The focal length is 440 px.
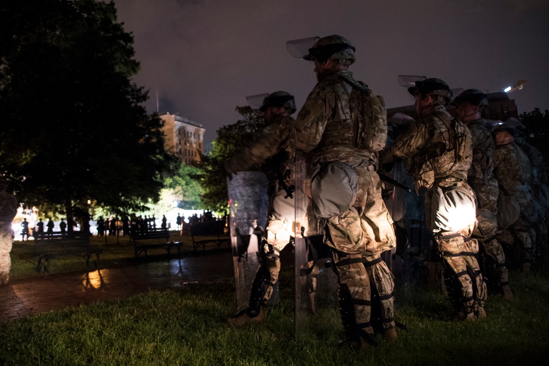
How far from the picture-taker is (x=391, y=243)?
3.76 metres

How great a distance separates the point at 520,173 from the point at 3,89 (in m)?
20.6

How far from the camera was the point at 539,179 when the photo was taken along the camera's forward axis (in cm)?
1037

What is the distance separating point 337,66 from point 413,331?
246 cm

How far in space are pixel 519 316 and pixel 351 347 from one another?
2.06m

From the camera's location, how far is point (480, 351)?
333 cm

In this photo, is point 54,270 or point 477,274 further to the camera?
point 54,270

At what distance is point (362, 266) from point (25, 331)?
341cm

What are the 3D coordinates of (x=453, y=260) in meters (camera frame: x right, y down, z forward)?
(1.78, 0.78, 4.36)

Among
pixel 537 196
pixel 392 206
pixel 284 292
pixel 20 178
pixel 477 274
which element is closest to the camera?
pixel 477 274

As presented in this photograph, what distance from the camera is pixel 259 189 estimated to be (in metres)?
5.02

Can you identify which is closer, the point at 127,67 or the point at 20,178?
the point at 20,178

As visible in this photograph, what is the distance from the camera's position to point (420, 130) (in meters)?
4.46

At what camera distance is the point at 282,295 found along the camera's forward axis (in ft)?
19.7

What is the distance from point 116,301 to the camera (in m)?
5.79

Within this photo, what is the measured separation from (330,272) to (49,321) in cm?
309

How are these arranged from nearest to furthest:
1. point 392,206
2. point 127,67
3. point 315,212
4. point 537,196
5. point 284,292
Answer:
point 315,212
point 392,206
point 284,292
point 537,196
point 127,67

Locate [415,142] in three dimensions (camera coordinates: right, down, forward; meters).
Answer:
(1.44, -0.41, 4.46)

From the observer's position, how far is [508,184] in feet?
23.7

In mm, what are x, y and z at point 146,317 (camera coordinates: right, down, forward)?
(-1407, 1477, 4809)

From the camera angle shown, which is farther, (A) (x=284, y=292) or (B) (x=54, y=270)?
(B) (x=54, y=270)

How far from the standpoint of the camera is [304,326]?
391cm

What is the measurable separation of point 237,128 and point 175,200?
2051 inches
